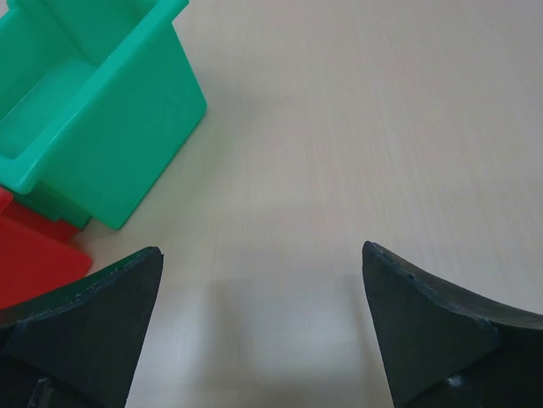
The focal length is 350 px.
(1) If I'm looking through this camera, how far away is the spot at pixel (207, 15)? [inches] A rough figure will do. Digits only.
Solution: 11
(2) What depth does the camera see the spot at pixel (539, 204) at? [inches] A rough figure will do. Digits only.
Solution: 7
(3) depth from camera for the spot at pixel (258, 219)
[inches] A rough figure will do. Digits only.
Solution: 8
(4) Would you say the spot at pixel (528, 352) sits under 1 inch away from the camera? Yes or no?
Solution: No
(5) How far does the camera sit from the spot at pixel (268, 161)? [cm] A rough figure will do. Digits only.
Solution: 22
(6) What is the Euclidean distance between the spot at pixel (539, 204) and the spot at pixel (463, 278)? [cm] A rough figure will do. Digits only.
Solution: 6
